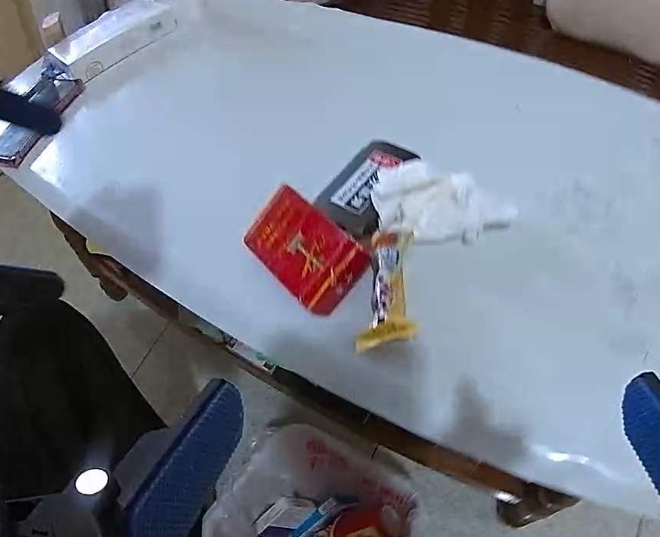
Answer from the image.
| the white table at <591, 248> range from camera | 13.6 inches. |
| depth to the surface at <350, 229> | 13.9 inches. |
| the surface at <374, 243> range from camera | 13.5 inches. |
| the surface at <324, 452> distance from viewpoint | 23.9 inches. |
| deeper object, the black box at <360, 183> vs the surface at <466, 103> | The surface at <466, 103>. |
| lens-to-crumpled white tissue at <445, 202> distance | 13.8 inches. |
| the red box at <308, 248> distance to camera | 13.1 inches. |
